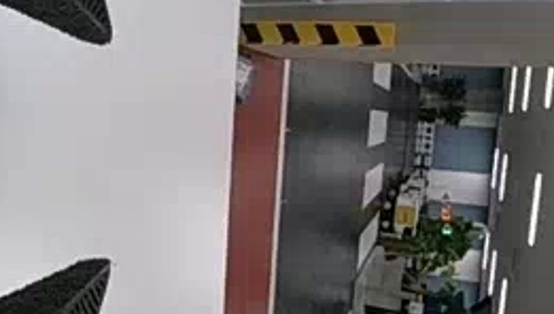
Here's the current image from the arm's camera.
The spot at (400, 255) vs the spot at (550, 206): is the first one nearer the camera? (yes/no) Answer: no
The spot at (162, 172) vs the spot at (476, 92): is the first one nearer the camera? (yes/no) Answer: yes
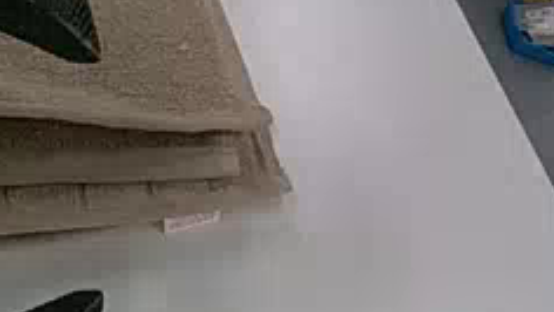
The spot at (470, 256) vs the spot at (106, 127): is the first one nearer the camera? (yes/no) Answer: no
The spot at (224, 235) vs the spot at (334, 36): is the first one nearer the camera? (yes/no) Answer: yes
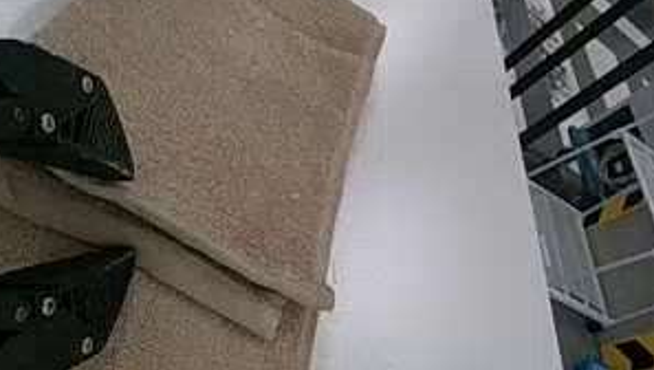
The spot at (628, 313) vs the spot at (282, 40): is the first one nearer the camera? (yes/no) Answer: no
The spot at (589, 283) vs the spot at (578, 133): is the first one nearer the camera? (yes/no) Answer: yes
